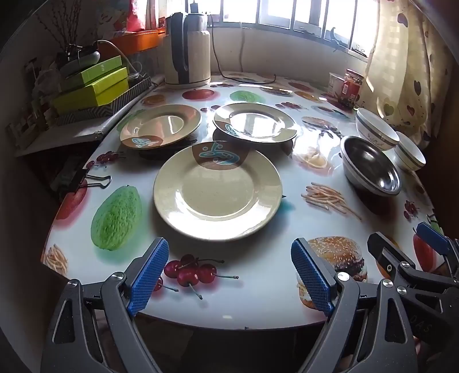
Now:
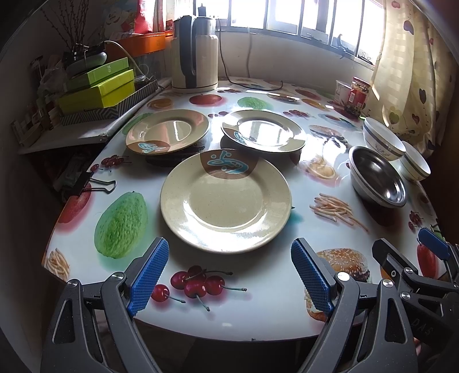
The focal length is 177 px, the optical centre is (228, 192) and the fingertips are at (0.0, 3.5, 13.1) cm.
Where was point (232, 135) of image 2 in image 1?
[223, 127]
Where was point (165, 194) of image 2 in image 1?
[158, 186]
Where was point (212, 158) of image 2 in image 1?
[204, 150]
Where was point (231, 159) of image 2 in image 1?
[223, 151]
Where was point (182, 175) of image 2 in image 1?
[175, 167]
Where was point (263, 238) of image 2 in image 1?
[254, 226]
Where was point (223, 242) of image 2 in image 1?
[214, 231]
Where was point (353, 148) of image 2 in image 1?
[345, 138]
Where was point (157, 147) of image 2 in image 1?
[150, 141]
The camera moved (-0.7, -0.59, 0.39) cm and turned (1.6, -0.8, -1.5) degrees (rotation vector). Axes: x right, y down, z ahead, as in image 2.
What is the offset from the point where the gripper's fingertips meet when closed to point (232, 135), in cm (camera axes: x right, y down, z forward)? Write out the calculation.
Same point in image 1: (223, 127)
Lens distortion: small
With the camera's turn undone = (223, 127) rotated by (-1.6, 0.8, 1.5) degrees = (227, 132)
Disparity in x = 227 - 232 = -5 px, too small to triangulate
Depth ≈ 25.5 cm
Right of the camera ≈ 0.6 cm
Down from the camera ≈ -8.5 cm
From the fingertips = (right, down, depth) - fingertips = (0.6, -8.5, 25.5) - (0.0, 3.5, 13.1) = (0.6, -12.0, 12.4) cm
Between the fingers? no
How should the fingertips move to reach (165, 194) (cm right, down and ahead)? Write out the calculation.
Same point in image 1: (158, 186)
Lens distortion: small
With the camera's turn undone = (158, 186) rotated by (-1.6, 0.8, 1.5) degrees = (161, 189)
Disparity in y = 189 - 194 = -5 px, too small to triangulate
Depth ≈ 19.0 cm
Right of the camera ≈ -7.0 cm
Down from the camera ≈ 0.2 cm
From the fingertips = (right, down, depth) - fingertips = (-7.0, 0.2, 19.0) - (0.0, 3.5, 13.1) = (-7.0, -3.3, 5.9) cm
Between the fingers? no
